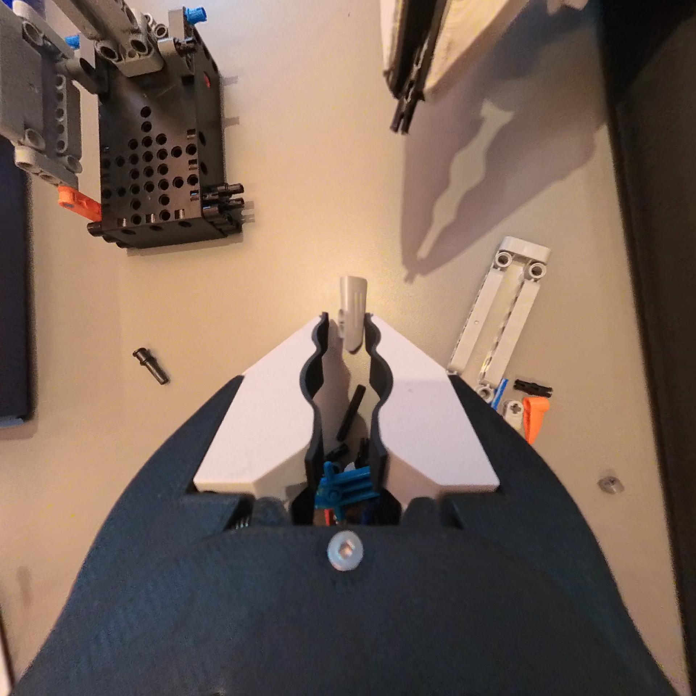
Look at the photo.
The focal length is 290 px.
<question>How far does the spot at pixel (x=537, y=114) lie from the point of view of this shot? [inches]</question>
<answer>About 6.0 in.</answer>
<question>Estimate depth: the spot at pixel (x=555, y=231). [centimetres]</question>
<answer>The camera is 14.7 cm from the spot at pixel (x=555, y=231).</answer>
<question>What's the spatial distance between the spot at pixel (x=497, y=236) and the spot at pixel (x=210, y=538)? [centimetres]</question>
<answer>16.9 cm</answer>
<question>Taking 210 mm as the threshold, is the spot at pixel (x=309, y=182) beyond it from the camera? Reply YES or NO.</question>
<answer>NO</answer>
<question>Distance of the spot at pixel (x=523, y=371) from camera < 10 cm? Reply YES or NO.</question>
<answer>NO</answer>
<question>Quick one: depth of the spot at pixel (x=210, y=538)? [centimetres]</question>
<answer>It's roughly 5.1 cm from the lens.</answer>
